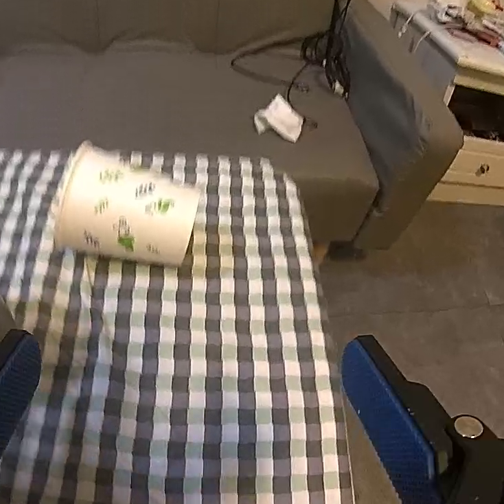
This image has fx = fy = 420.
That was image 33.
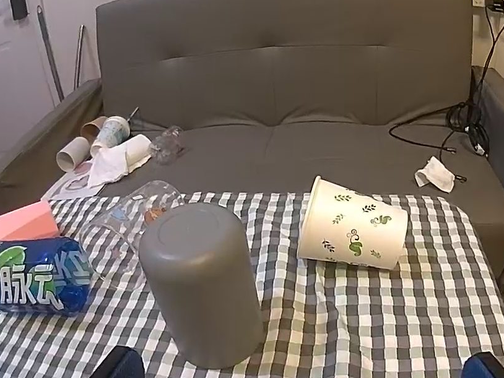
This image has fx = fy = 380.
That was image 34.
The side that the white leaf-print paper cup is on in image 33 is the left.
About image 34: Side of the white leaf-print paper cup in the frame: right.
